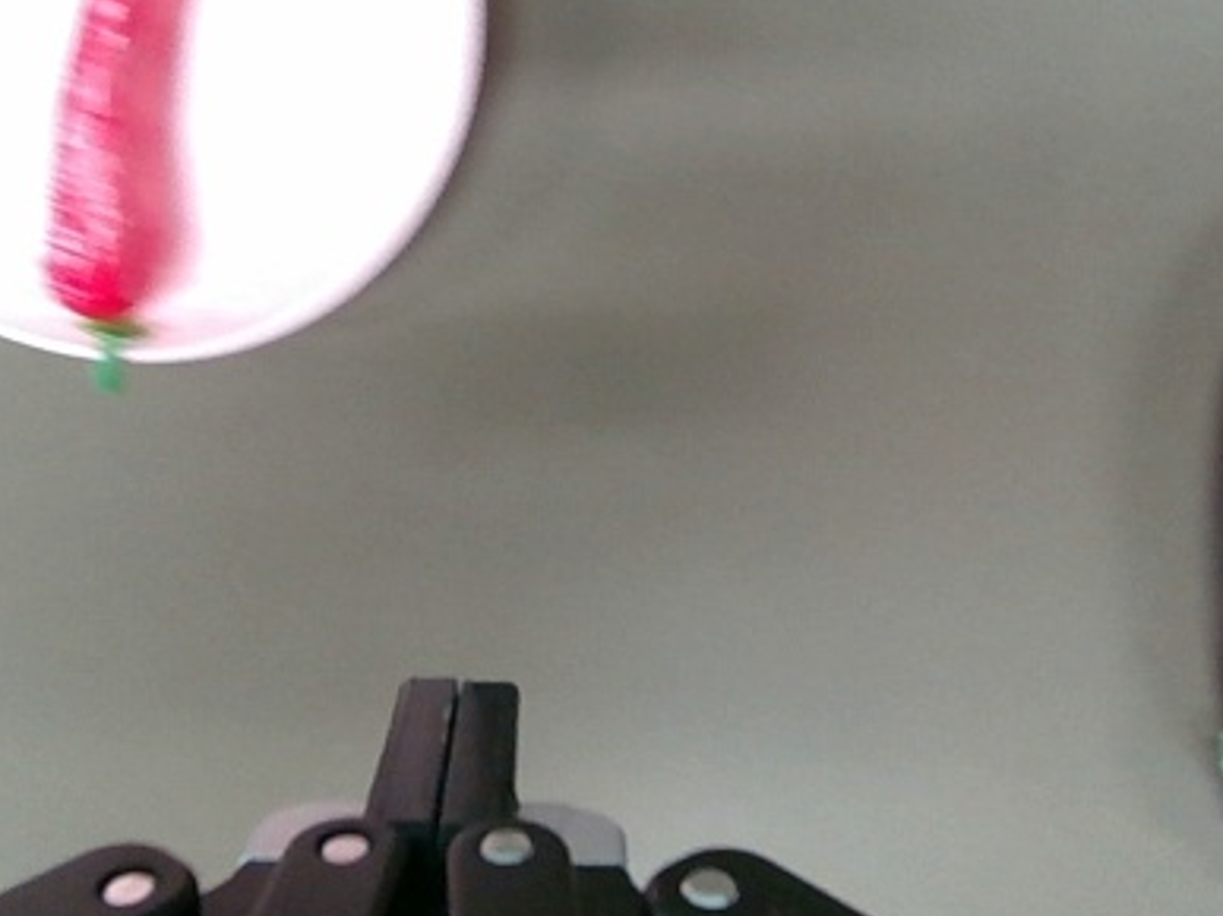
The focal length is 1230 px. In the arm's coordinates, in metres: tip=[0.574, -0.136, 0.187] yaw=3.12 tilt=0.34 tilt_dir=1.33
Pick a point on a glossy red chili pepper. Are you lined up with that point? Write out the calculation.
Glossy red chili pepper: pixel (115, 229)
Where the gripper would land: (547, 239)
Offset right in the picture ~ -0.108 m
Offset up in the picture ~ 0.015 m
Picture right, in the arm's axes = (cos(yaw), sin(yaw)) = (cos(3.12), sin(3.12)) = (-1.000, 0.022)
Picture up, in the arm's axes = (-sin(yaw), cos(yaw)) = (-0.022, -1.000)
Move = offset right * picture right + offset up * picture up = -0.108 * (-1.000, 0.022) + 0.015 * (-0.022, -1.000) = (0.108, -0.017) m
Goal = tip + move = (0.574, -0.136) + (0.108, -0.017) = (0.682, -0.153) m
Length of the move = sqrt(0.108**2 + (-0.017)**2) = 0.109 m
Lined up (within 0.02 m)? 0.109 >= 0.02, so no
